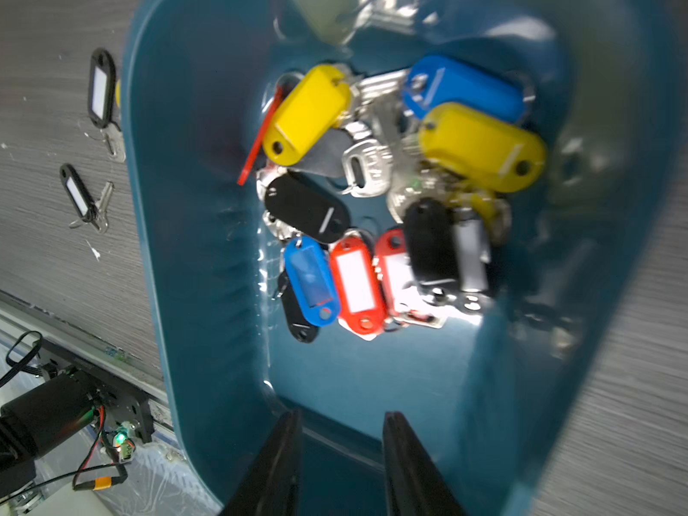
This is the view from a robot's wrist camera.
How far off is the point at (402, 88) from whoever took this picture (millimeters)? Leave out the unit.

106

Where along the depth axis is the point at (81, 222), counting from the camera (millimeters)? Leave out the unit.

278

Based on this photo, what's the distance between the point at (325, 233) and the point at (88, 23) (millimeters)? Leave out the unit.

215

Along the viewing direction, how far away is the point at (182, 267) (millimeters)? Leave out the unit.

133

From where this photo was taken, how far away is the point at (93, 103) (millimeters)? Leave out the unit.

216

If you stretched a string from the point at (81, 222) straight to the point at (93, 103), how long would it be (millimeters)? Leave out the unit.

117

